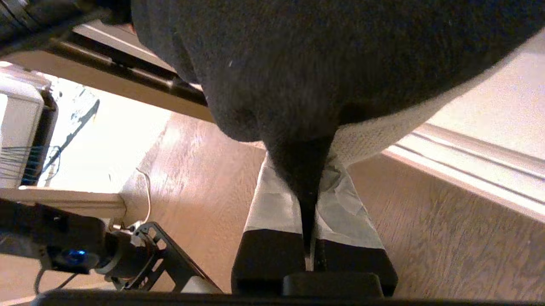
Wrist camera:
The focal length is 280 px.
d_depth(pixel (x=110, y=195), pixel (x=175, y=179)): 35.3 centimeters
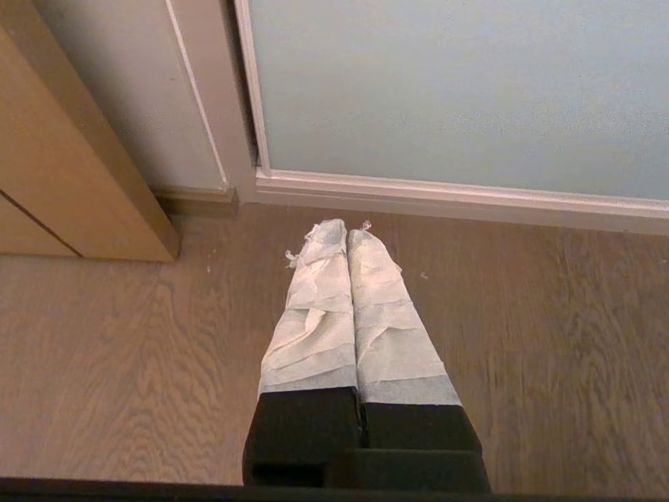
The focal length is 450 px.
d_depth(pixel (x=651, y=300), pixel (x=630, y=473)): 10.3 centimeters
